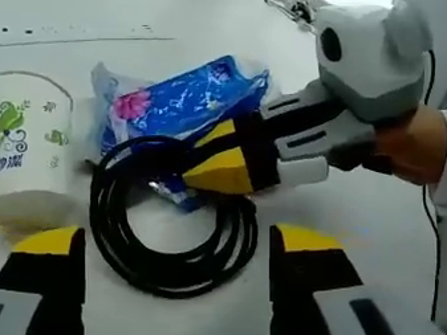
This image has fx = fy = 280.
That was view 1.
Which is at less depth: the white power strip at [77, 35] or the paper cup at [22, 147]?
the paper cup
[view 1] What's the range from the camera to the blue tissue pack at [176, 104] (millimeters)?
236 mm
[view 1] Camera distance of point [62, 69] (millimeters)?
243 mm
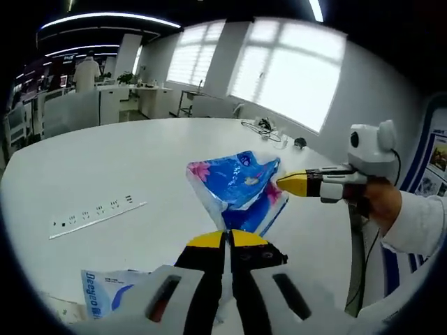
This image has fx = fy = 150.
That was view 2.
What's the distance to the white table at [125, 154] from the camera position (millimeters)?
433 mm
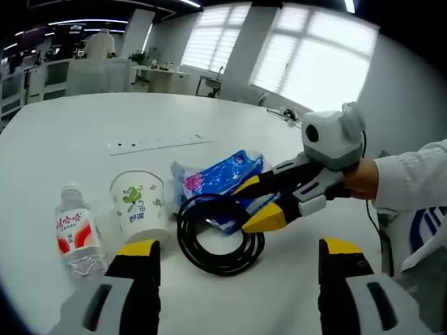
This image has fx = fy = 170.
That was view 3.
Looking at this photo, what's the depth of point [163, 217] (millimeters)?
172 mm
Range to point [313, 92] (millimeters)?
2026 mm
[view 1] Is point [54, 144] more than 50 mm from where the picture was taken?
yes
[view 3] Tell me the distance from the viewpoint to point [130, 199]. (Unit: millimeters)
162 mm
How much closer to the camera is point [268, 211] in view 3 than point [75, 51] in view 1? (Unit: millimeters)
101 mm
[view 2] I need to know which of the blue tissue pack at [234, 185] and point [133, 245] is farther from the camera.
point [133, 245]
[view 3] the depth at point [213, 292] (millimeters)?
153 mm
